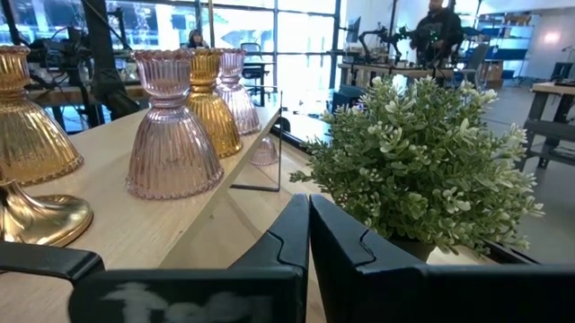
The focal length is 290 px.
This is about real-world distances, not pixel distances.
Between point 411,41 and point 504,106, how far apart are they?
1593 mm

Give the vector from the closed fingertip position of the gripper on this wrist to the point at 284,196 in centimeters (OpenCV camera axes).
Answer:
(-1.5, 3.9, 39.3)

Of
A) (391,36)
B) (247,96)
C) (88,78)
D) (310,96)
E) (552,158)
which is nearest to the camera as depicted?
(247,96)

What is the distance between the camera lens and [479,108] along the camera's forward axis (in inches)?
9.34

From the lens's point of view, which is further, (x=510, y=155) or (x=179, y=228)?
(x=510, y=155)

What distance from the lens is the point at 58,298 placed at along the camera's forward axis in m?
0.12

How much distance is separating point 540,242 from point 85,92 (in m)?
2.50

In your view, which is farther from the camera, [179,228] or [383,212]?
[383,212]

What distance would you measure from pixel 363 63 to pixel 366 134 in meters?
3.53

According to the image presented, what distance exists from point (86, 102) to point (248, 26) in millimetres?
3379

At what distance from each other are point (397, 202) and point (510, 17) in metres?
5.00

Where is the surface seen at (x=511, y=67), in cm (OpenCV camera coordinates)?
(308.5, -130.4, 397.6)

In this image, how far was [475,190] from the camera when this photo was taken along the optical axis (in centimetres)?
21.1

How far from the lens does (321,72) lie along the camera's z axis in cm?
438.4

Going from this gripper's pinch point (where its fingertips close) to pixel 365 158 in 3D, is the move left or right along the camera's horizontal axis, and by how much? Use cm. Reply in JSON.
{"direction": "right", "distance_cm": 5.3}

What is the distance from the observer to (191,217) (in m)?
0.17

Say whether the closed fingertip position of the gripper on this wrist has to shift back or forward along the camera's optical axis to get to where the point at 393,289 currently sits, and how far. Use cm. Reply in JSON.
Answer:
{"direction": "back", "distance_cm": 6.3}

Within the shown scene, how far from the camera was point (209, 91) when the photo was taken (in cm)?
26.7

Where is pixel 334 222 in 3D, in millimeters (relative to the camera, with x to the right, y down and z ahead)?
(13, 17, 82)

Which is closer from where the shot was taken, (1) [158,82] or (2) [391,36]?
(1) [158,82]

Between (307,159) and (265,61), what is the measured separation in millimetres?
4015

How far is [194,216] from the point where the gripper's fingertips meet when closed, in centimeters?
9.2

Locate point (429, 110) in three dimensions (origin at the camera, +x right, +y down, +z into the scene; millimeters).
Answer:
(115, -42, 237)

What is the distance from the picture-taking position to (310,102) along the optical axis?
376.8 cm

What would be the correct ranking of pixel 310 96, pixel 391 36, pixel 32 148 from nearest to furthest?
pixel 32 148 → pixel 391 36 → pixel 310 96

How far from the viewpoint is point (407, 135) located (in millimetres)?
222

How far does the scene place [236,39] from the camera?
4.31 m
